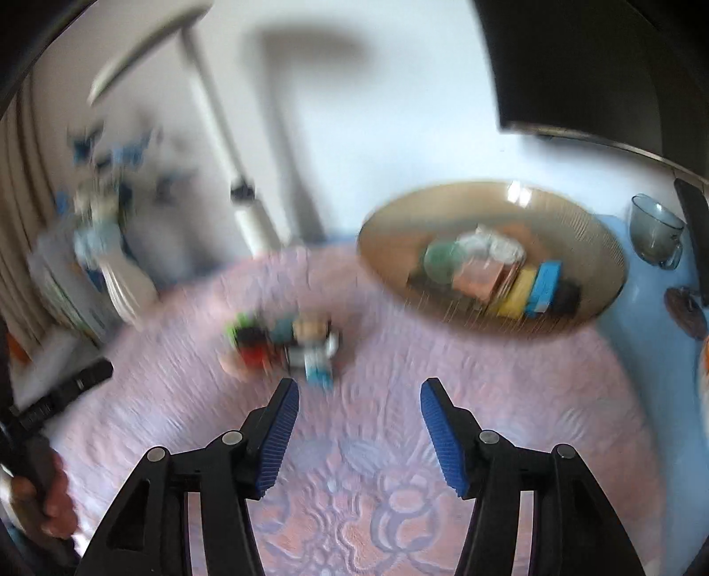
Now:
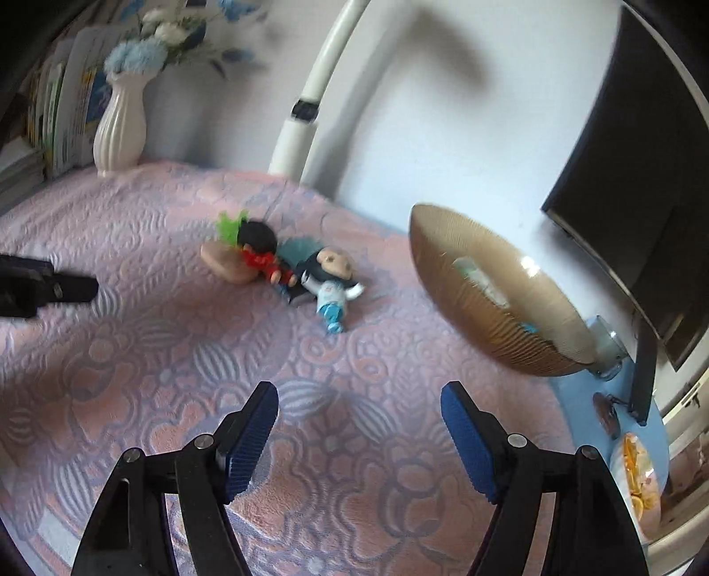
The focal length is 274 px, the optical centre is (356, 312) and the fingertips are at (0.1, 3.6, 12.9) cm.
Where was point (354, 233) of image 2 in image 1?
[342, 269]
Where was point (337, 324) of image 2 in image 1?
[328, 380]
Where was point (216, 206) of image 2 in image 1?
[224, 314]
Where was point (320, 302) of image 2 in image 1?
[307, 369]
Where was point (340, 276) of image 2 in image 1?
[316, 336]
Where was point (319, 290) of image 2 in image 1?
[304, 360]
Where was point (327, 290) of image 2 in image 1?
[308, 357]
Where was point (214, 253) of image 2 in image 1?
[231, 362]
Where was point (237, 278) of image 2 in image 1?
[251, 376]
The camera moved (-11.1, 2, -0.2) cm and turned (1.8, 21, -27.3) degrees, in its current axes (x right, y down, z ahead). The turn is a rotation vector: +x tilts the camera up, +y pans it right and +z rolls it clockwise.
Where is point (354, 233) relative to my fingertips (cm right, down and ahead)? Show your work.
In image 1: (342, 269)
Lens distortion: small
With the camera's turn undone = (342, 269) rotated by (-1.8, -21, 27.3) degrees = (261, 248)
Disparity in x = 261 − 354 = -93 px
Pixels from centre = 261 − 356 = -95 px
Depth = (focal length × move right − pixels from centre × move ahead) / disparity = (274 × (-11.1) − (-95) × (-0.2)) / (-93) = (-3041.4 − 19) / (-93) = -3060.4 / (-93) = 32.9 cm
Right of the camera ≈ -0.2 cm
Down from the camera ≈ -9.7 cm
Offset = (right, down, depth) − fingertips = (-0.2, -9.7, 32.9) − (0.1, 3.6, 12.9) = (-0.3, -13.3, 20.0) cm
Between the fingers? no
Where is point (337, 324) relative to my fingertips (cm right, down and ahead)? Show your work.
In image 1: (328, 380)
Lens distortion: small
With the camera's turn undone = (328, 380) rotated by (-1.8, -21, 27.3) degrees = (184, 349)
Disparity in x = 184 − 337 = -153 px
Pixels from centre = 184 − 356 = -172 px
Depth = (focal length × move right − pixels from centre × move ahead) / disparity = (274 × (-11.1) − (-172) × (-0.2)) / (-153) = (-3041.4 − 34.4) / (-153) = -3075.8 / (-153) = 20.1 cm
Right of the camera = (x − centre x) × depth / focal length = (337 − 356) × 20.1 / 274 = -1.4 cm
Down from the camera = (y − centre y) × depth / focal length = (324 − 312) × 20.1 / 274 = 0.9 cm
Offset = (right, down, depth) − fingertips = (-1.4, 0.9, 20.1) − (0.1, 3.6, 12.9) = (-1.5, -2.7, 7.2) cm
Between the fingers? no
